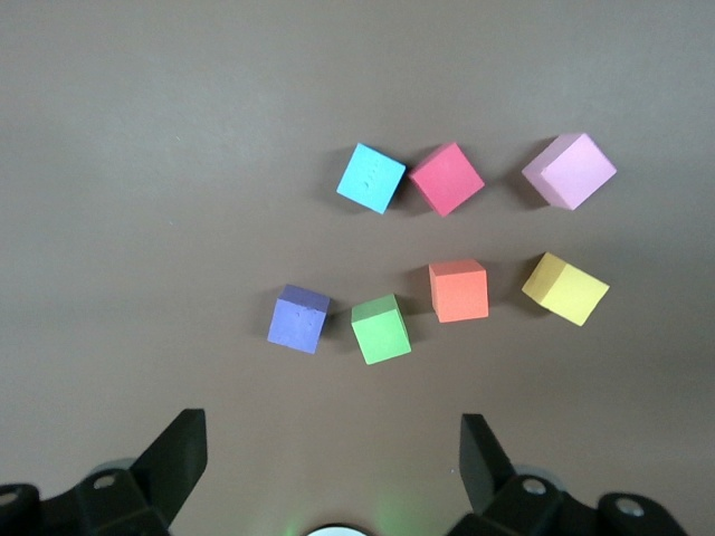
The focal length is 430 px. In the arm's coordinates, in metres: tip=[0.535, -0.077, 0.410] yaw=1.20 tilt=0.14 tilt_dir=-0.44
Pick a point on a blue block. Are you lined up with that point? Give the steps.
Blue block: at (371, 178)
Going straight down, the gripper lands at: (355, 248)
Gap right in the picture: about 0.021 m
Gap up in the picture: about 0.091 m
Picture right, in the arm's axes = (cos(yaw), sin(yaw)) = (cos(1.20), sin(1.20)) = (0.362, 0.932)
Picture up, in the arm's axes = (-sin(yaw), cos(yaw)) = (-0.932, 0.362)
Move = gap right * picture right + gap up * picture up = 0.021 * (0.362, 0.932) + 0.091 * (-0.932, 0.362) = (-0.077, 0.053) m
Target = tip + move = (0.535, -0.077) + (-0.077, 0.053) = (0.458, -0.024) m
Distance to move = sqrt((-0.077)^2 + 0.053^2) = 0.093 m
Lined up (within 0.02 m)? 0.093 >= 0.02, so no
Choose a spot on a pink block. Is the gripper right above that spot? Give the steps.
Pink block: at (445, 178)
Going straight down, the gripper lands at: (355, 248)
Gap right in the picture: about 0.104 m
Gap up in the picture: about 0.089 m
Picture right, in the arm's axes = (cos(yaw), sin(yaw)) = (cos(1.20), sin(1.20)) = (0.362, 0.932)
Picture up, in the arm's axes = (-sin(yaw), cos(yaw)) = (-0.932, 0.362)
Move = gap right * picture right + gap up * picture up = 0.104 * (0.362, 0.932) + 0.089 * (-0.932, 0.362) = (-0.045, 0.129) m
Target = tip + move = (0.535, -0.077) + (-0.045, 0.129) = (0.490, 0.052) m
Distance to move = sqrt((-0.045)^2 + 0.129^2) = 0.137 m
Lined up (within 0.02 m)? 0.137 >= 0.02, so no
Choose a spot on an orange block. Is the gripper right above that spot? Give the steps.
Orange block: at (460, 298)
Going straight down, the gripper lands at: (355, 248)
Gap right in the picture: about 0.126 m
Gap up in the picture: about -0.054 m
Picture right, in the arm's axes = (cos(yaw), sin(yaw)) = (cos(1.20), sin(1.20)) = (0.362, 0.932)
Picture up, in the arm's axes = (-sin(yaw), cos(yaw)) = (-0.932, 0.362)
Move = gap right * picture right + gap up * picture up = 0.126 * (0.362, 0.932) + (-0.054) * (-0.932, 0.362) = (0.096, 0.098) m
Target = tip + move = (0.535, -0.077) + (0.096, 0.098) = (0.631, 0.021) m
Distance to move = sqrt(0.096^2 + 0.098^2) = 0.137 m
Lined up (within 0.02 m)? 0.137 >= 0.02, so no
